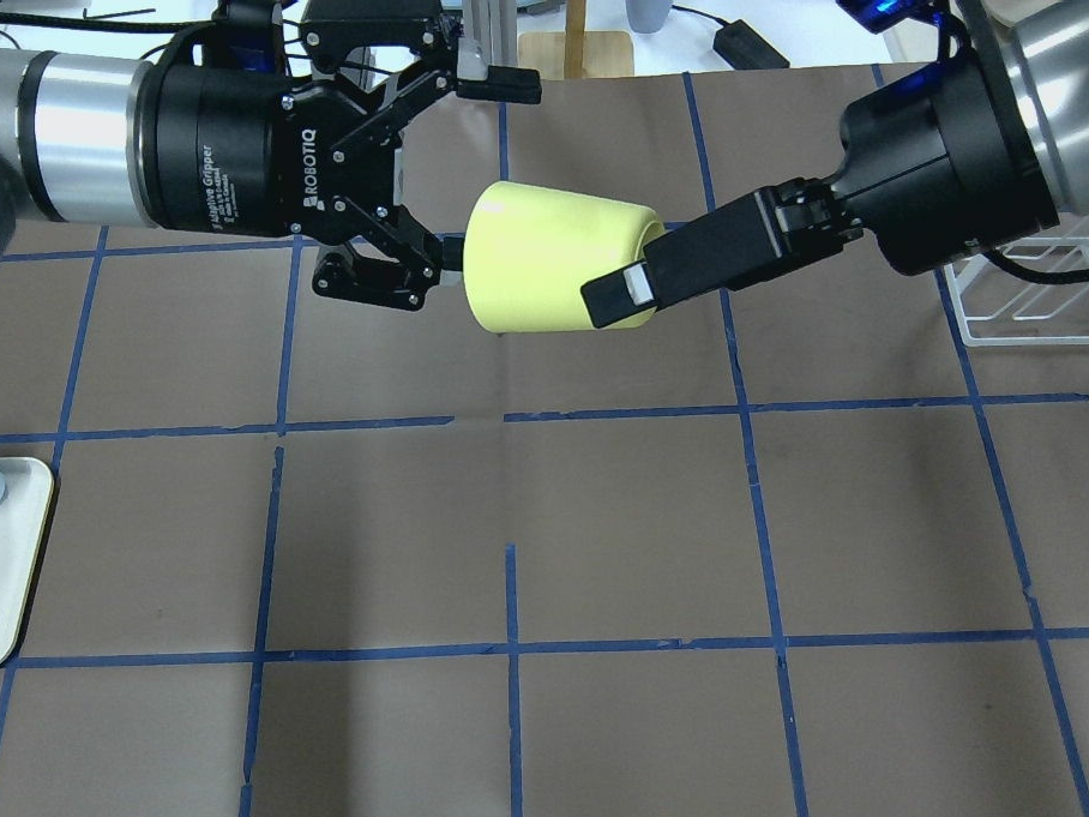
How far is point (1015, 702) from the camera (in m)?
0.74
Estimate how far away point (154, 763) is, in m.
0.76
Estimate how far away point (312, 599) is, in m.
0.81
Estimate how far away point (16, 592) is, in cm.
82.9
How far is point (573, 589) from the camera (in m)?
0.80
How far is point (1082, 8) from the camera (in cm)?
27.8
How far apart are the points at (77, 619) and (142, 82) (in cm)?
62.2
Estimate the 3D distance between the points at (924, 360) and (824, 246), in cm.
62.8
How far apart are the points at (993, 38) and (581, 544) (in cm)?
59.8
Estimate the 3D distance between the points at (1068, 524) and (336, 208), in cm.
77.3
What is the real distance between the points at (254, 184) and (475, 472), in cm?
52.4
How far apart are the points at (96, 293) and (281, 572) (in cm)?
42.4
